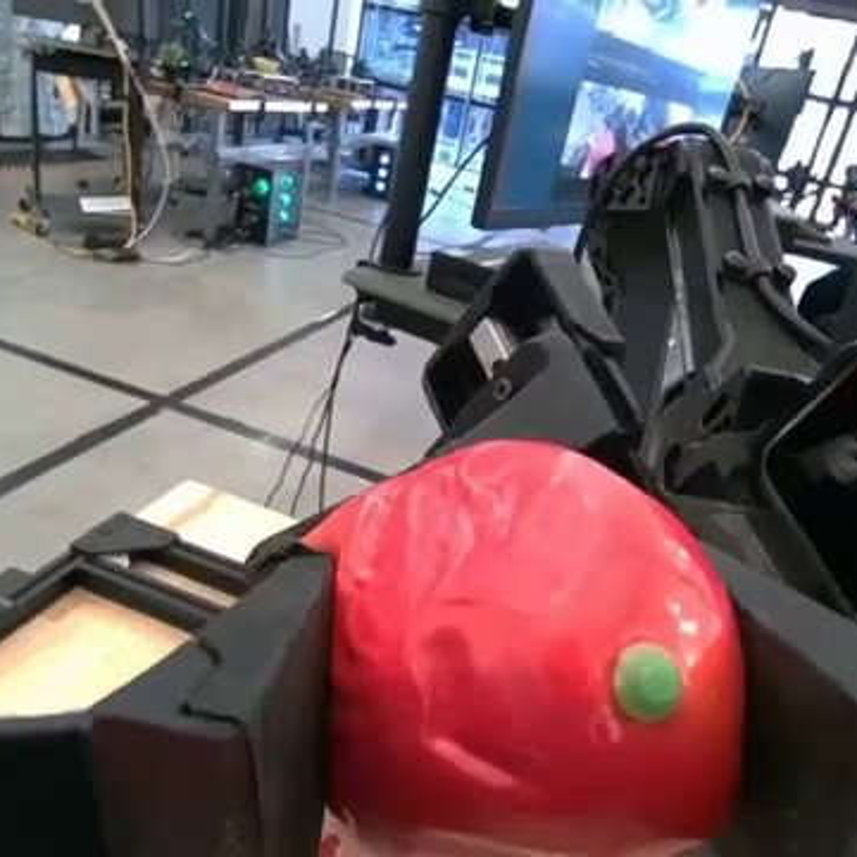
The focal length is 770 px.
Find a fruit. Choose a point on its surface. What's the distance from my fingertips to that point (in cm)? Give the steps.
Where the fingertips would meet: at (512, 570), depth: about 11.0 cm
Fruit: at (365, 643), depth: about 8.3 cm
Forward = object depth - fingertip depth = 8.3 - 11.0 = -2.7 cm
Right of the fingertips: about -1.8 cm
Down from the fingertips: about 0.3 cm
Total distance = sqrt(forward^2 + right^2 + down^2) = sqrt((-2.7)^2 + (-1.8)^2 + 0.3^2) = 3.3 cm
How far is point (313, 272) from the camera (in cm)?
453.0
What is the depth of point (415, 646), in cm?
8.0
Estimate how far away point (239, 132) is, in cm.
479.6
